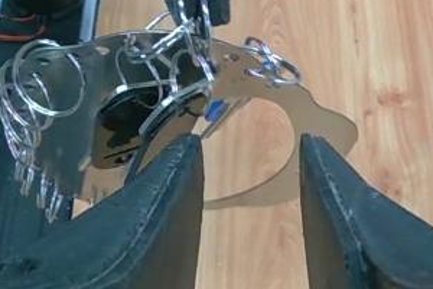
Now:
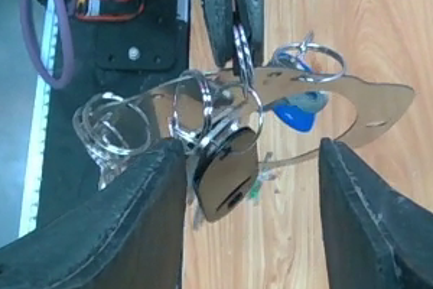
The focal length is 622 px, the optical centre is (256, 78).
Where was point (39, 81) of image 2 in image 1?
out of view
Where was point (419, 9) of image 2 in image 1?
[327, 53]
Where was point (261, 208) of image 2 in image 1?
hidden
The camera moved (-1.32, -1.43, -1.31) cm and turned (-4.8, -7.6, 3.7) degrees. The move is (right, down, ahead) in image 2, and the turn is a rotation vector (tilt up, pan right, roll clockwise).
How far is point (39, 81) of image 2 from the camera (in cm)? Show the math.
Same point in image 1: out of view, so can't triangulate
Depth by eye: about 54.4 cm
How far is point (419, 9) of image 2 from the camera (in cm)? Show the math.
Same point in image 1: (327, 53)
Lens distortion: small
Corrected for the turn = (327, 53) rotated by (4.8, 7.6, -3.7) degrees = (410, -8)
Disparity in y = -8 - 9 = -17 px
Pixels from centre = -8 - 78 = -86 px
Depth = (focal length * move down - pixels from centre * move ahead) / disparity = (622 * (-1.43) - (-86) * (-1.31)) / (-17) = (-889.46 - 112.66) / (-17) = -1002.12 / (-17) = 58.9 cm
